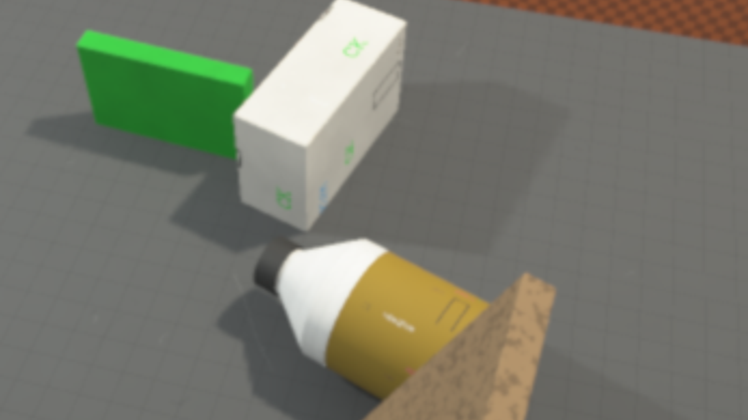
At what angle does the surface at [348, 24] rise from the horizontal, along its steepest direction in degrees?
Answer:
0°
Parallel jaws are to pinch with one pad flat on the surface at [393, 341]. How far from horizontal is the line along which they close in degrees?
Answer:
51°
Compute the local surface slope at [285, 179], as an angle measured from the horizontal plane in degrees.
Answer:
90°
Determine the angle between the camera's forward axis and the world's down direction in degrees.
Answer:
39°
